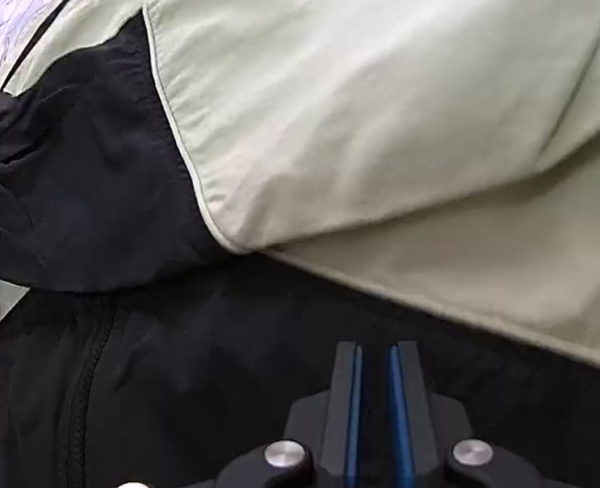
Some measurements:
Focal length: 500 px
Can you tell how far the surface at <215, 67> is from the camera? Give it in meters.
0.252m

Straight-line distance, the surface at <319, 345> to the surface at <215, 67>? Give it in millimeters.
163mm

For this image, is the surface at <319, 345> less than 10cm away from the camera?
No

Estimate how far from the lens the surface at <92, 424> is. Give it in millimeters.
201mm

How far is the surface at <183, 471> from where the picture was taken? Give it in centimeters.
17.6cm

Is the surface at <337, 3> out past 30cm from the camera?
No

